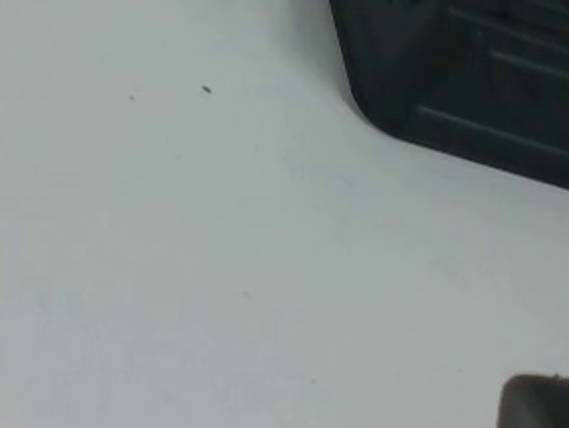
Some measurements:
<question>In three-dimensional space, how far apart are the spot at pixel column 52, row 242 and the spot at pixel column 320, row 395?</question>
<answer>6.1 centimeters</answer>
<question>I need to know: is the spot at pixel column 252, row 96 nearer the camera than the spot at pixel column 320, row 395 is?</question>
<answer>No</answer>
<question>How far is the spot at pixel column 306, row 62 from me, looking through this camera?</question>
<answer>33.5 centimeters</answer>
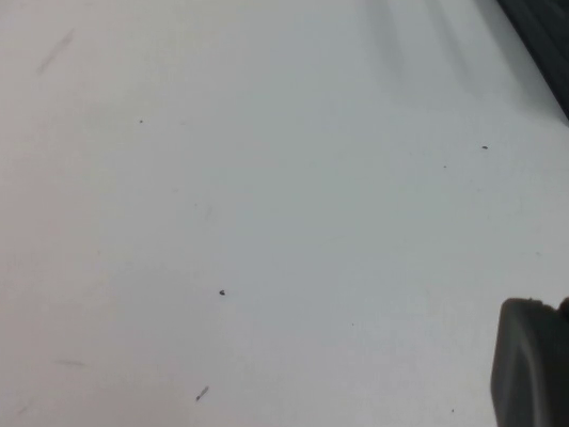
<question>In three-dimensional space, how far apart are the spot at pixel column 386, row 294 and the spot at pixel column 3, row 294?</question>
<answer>15.5 centimeters</answer>
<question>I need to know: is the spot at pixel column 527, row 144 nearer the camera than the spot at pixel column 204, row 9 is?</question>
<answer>Yes</answer>
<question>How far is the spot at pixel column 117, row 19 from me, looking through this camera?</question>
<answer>47.0 centimeters</answer>
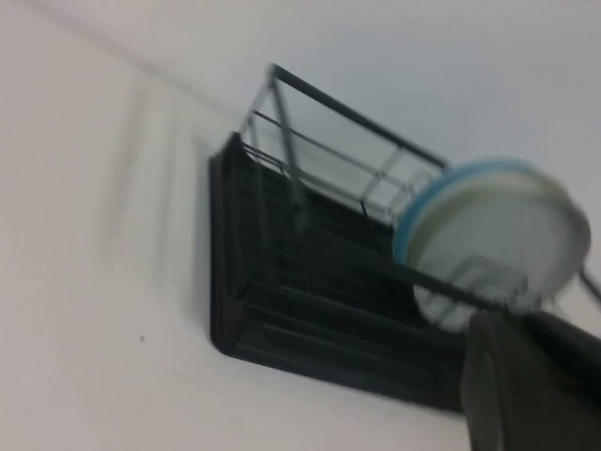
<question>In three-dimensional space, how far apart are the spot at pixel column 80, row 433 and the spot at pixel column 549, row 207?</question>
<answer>48.4 centimeters</answer>
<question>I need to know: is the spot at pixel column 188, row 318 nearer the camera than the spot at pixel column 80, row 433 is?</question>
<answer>No</answer>
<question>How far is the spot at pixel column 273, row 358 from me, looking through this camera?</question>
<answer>41.5 centimeters</answer>
